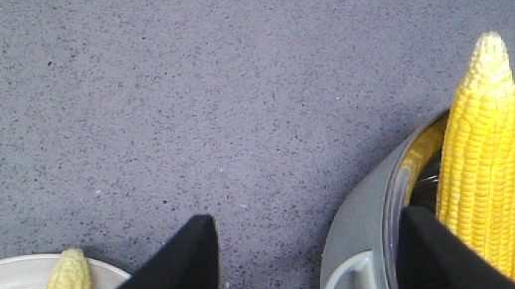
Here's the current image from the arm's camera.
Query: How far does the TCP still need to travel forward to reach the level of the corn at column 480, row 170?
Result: about 0.16 metres
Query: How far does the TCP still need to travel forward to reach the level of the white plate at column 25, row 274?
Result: about 0.16 metres
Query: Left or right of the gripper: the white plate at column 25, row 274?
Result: left
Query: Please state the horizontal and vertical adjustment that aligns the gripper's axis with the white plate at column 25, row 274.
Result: left: 0.17 metres; down: 0.13 metres
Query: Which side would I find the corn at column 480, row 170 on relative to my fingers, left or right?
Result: right
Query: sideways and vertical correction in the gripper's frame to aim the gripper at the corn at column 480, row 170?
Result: right: 0.11 metres; down: 0.06 metres
